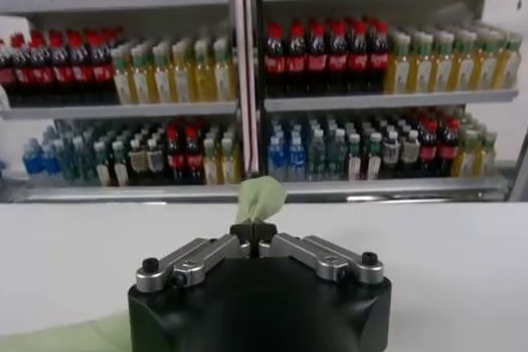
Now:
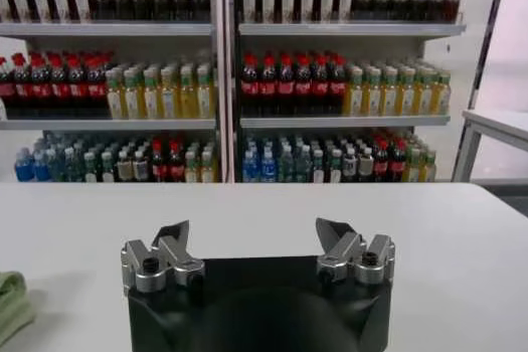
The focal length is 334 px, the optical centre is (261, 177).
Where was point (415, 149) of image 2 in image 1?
[470, 131]
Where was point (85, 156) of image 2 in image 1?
[96, 146]
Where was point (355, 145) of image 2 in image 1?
[397, 127]
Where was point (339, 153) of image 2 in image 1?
[379, 137]
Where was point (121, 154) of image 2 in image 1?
[133, 143]
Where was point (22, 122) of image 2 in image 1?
[26, 111]
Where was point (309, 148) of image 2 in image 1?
[343, 132]
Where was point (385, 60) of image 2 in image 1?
[436, 24]
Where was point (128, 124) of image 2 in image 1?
[138, 109]
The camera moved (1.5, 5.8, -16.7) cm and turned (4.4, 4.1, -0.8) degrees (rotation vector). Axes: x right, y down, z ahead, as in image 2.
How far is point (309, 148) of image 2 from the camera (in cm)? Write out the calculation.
Match in image 1: (343, 132)
Lens distortion: small
With the camera's turn undone = (343, 132) rotated by (-4.4, -4.1, 0.8) degrees = (318, 159)
Disparity in y = 159 - 148 = 11 px
Pixels from centre = 159 - 177 = -18 px
Depth = (focal length * move down - pixels from centre * move ahead) / disparity = (334 * 5.8 - (-18) * (-16.7)) / 11 = (1937.2 - 300.6) / 11 = 1636.6 / 11 = 148.8 cm
